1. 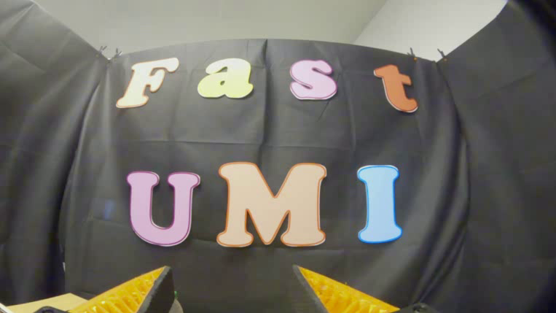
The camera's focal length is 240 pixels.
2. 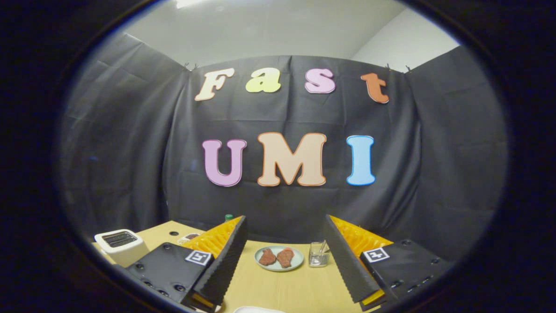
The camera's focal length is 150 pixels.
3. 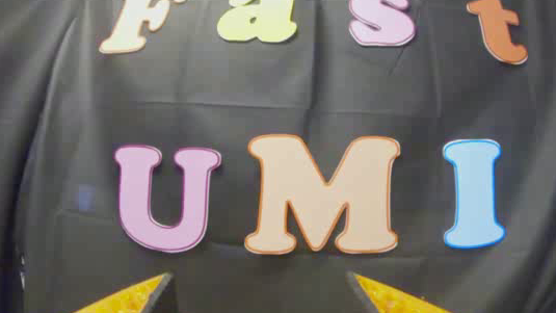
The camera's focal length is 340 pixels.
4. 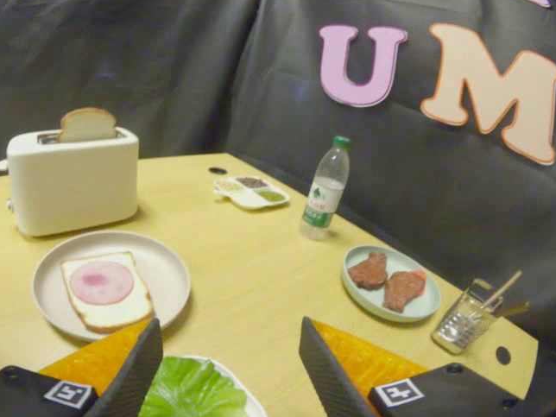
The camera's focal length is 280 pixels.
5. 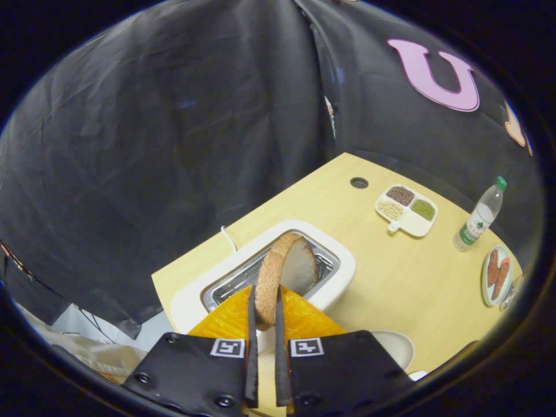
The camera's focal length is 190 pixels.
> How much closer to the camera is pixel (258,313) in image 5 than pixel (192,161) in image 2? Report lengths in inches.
29.3 in
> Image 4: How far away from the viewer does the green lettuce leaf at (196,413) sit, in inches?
7.5 in
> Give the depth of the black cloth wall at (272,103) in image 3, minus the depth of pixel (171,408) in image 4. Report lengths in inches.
24.5 in
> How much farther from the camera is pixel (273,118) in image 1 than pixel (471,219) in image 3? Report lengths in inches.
5.8 in
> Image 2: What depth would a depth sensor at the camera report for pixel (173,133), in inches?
34.5 in
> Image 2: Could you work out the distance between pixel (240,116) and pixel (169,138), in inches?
22.1 in
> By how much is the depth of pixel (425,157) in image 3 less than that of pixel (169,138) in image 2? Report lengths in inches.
4.9 in
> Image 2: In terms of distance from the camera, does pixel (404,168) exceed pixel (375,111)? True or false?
false
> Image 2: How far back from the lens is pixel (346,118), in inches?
29.2 in
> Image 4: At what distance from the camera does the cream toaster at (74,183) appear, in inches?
13.3 in
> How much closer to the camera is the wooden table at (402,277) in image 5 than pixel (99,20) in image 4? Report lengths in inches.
10.6 in
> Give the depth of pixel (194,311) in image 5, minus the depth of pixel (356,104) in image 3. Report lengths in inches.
-25.6 in
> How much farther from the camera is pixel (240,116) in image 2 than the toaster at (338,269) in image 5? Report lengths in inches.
26.4 in
